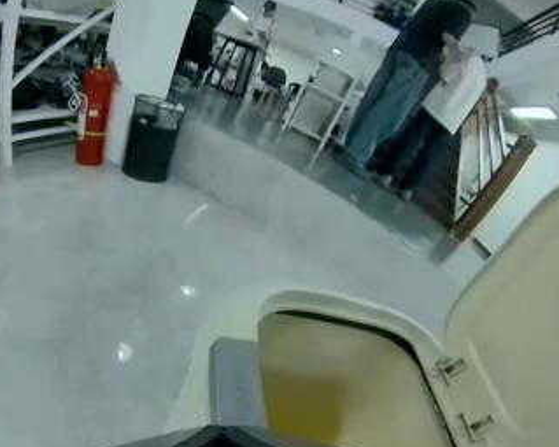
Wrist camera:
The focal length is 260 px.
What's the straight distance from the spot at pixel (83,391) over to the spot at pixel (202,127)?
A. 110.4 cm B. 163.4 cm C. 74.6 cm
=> A
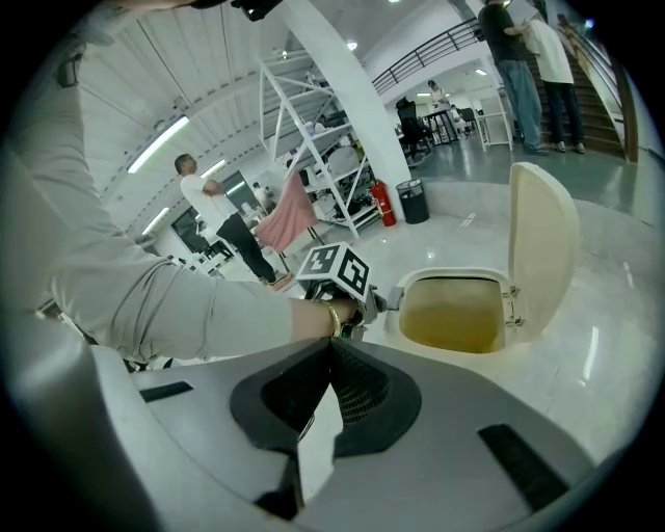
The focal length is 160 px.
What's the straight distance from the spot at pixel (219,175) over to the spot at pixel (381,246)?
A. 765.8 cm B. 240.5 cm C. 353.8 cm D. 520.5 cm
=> D
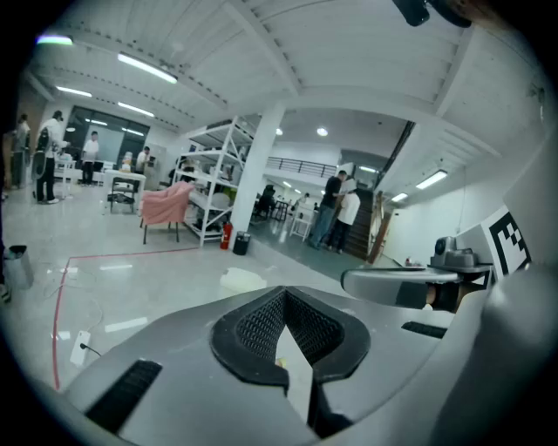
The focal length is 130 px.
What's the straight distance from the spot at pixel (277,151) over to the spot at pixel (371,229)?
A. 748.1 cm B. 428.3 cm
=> A
